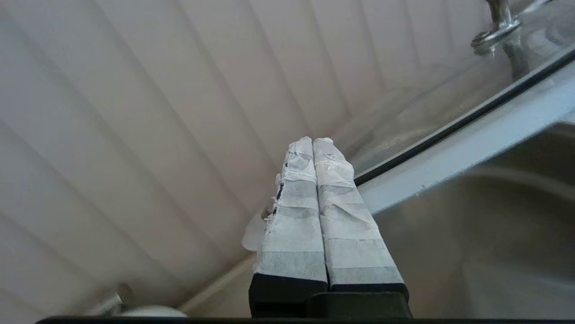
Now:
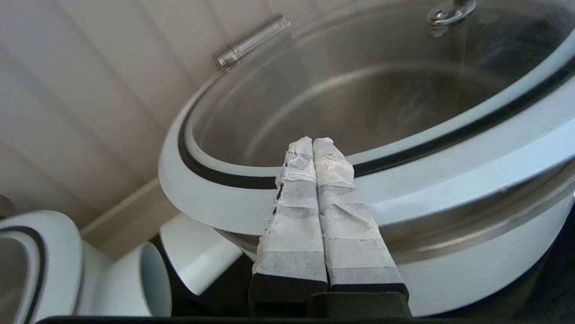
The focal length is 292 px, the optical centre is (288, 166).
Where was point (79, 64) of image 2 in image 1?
[196, 175]
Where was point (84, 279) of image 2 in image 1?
out of view
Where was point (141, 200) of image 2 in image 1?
[230, 282]
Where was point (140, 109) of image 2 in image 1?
[237, 204]
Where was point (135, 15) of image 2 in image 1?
[243, 132]
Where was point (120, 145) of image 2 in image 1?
[217, 235]
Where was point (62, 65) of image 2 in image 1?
[184, 177]
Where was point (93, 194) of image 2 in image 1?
[190, 277]
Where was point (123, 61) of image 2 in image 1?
[229, 168]
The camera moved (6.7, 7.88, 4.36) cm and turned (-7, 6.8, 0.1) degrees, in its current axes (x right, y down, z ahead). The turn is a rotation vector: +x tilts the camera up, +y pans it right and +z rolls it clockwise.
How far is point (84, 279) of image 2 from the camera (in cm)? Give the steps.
In image 1: out of view, so can't triangulate
Depth ≈ 21.4 cm
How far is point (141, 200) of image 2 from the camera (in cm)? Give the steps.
In image 1: (230, 282)
Lens distortion: small
With the camera's turn undone = (230, 282) rotated by (7, -6.8, -0.1) degrees = (196, 245)
Parallax in x = 196 − 141 = 55 px
Pixels from centre = 196 − 288 = -92 px
Depth = (focal length × move right − pixels from centre × move ahead) / parallax = (292 × 6.7 − (-92) × 4.36) / 55 = (1956.4 − (-401.12)) / 55 = 2357.52 / 55 = 42.9 cm
